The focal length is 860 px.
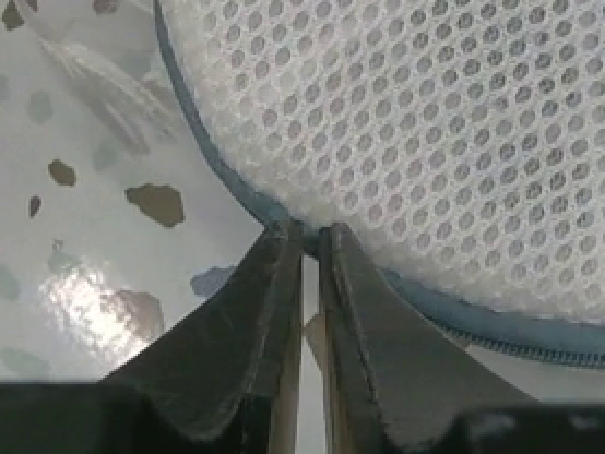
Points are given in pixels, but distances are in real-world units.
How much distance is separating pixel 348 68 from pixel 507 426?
104 mm

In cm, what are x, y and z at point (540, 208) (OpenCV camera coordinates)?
(3.8, -0.3, 13.6)

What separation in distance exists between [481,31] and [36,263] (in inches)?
6.22

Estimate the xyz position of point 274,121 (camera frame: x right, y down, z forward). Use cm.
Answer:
(-0.5, -1.7, 13.9)

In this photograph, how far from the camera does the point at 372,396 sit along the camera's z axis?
0.263ft

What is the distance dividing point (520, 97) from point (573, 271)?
29 mm

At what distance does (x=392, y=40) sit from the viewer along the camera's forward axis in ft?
0.446

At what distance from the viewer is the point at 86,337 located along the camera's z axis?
240 mm

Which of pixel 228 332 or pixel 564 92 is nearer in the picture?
pixel 228 332

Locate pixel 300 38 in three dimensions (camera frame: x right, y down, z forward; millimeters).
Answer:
(0, -31, 138)

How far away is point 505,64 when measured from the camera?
135 mm

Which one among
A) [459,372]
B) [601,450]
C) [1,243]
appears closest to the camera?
[601,450]

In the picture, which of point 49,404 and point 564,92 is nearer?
point 49,404

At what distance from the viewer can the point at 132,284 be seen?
240mm

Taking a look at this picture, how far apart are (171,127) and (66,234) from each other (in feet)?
0.139

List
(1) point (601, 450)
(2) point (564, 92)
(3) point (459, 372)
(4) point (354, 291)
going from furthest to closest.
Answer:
1. (2) point (564, 92)
2. (4) point (354, 291)
3. (3) point (459, 372)
4. (1) point (601, 450)

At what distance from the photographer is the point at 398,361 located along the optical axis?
8.9 cm

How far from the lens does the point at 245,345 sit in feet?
0.311

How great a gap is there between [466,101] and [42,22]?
0.171 metres

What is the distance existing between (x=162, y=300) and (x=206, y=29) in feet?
0.368

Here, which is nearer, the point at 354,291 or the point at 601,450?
the point at 601,450

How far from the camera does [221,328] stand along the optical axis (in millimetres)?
100

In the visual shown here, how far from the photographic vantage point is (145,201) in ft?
0.800
